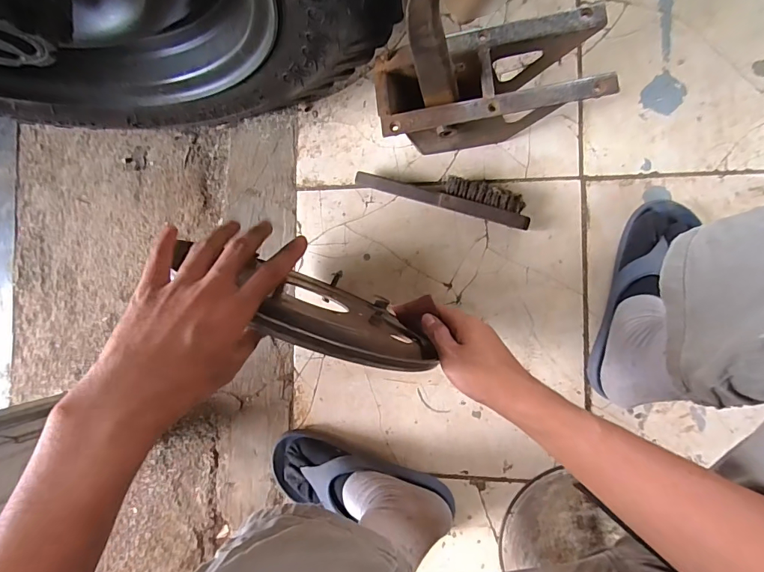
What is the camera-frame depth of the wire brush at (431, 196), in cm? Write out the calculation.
Opposite edges: (355, 177), (529, 222)
Actual size across the view: about 24.6 cm
Size in the image = sqrt((529 - 355)^2 + (222 - 177)^2) = 180 px
Focal length: about 420 px
Distance from the camera = focal length * actual size / size in the image = 420 * 24.6 / 180 = 57.4 cm
